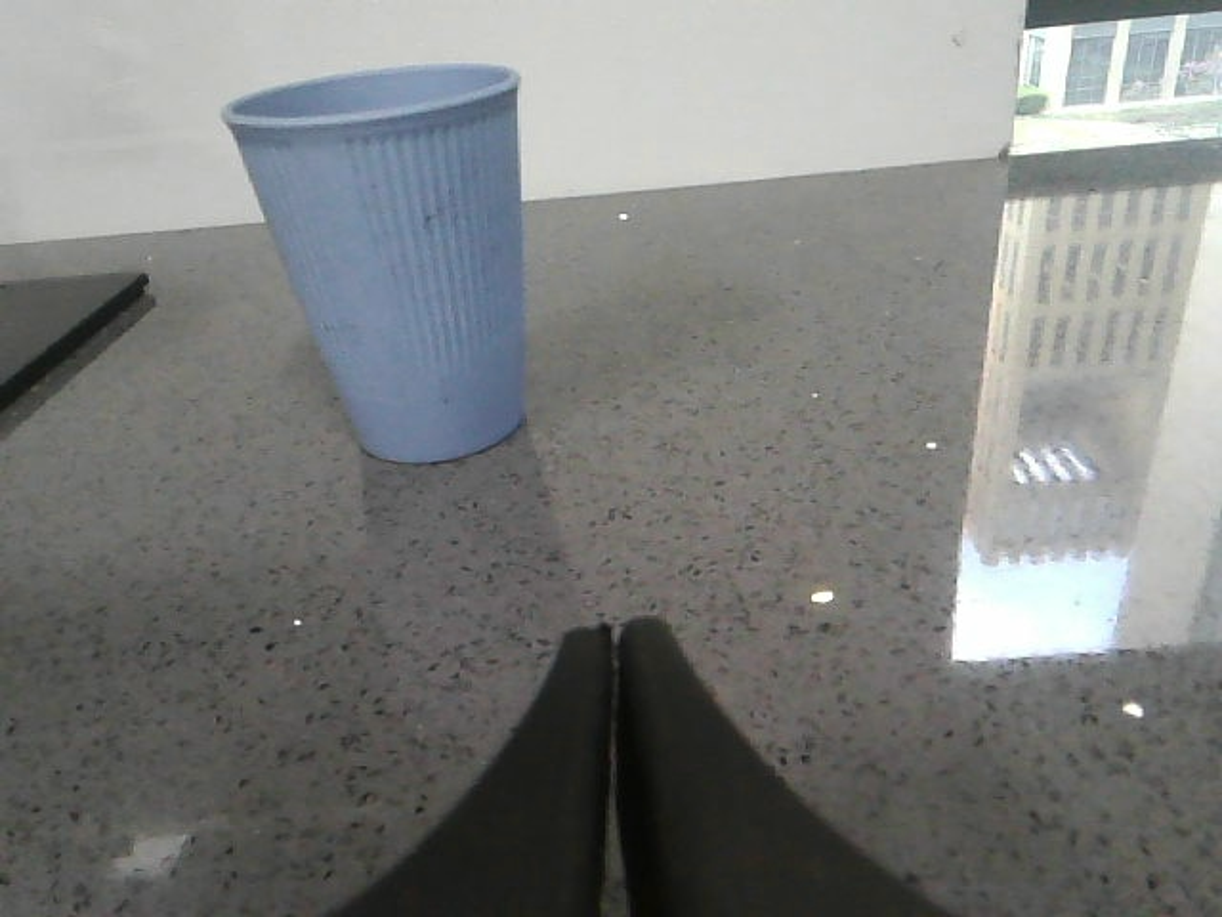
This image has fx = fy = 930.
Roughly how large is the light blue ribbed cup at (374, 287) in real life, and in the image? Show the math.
Physical size ~ 12.2 cm
Edge pixels: (369, 72), (379, 454)
Size in pixels = sqrt((379 - 369)**2 + (454 - 72)**2) = 382 px
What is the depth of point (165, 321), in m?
0.43
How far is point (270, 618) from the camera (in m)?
0.23
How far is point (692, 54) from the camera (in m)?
0.52
